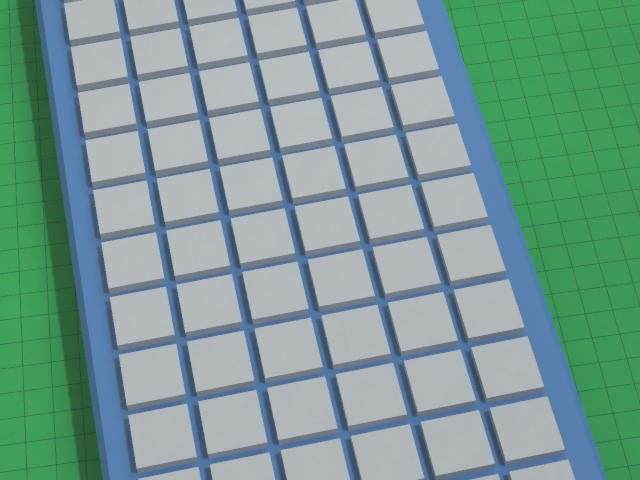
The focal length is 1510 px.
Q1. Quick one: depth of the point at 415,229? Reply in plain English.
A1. Its depth is about 0.437 m.

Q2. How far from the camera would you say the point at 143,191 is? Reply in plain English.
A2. Approximately 0.447 m.

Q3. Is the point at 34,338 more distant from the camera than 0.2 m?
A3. Yes.

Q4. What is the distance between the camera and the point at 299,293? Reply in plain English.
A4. The camera is 0.426 m from the point at 299,293.

